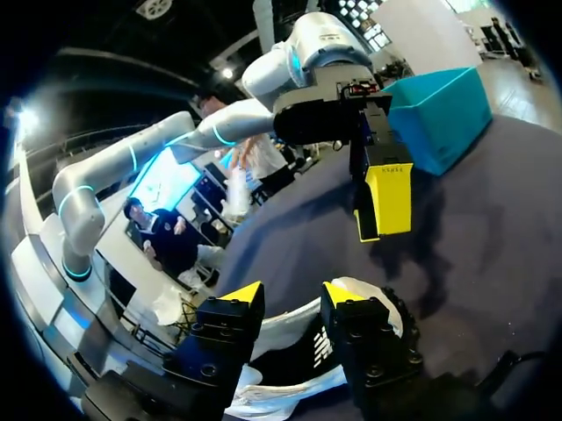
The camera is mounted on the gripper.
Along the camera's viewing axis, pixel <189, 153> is 452mm out.
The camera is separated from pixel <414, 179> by 302mm.
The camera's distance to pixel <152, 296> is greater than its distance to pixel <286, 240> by 1620mm.
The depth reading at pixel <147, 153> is 367mm.
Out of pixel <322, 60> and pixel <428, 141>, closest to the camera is pixel <322, 60>.
